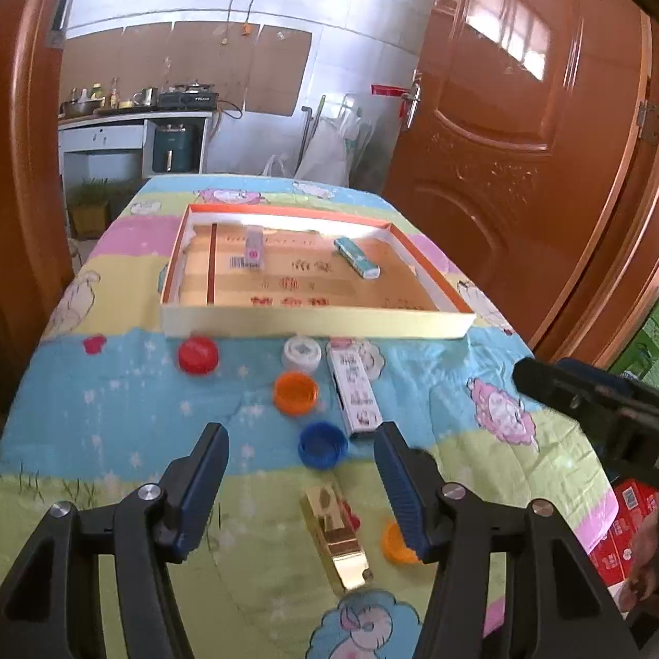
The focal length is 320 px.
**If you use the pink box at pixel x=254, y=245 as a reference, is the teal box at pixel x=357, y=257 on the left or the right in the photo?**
Right.

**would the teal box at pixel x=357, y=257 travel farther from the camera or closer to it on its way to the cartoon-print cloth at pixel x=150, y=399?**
Closer.

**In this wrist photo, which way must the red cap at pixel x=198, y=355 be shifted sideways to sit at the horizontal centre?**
Right.

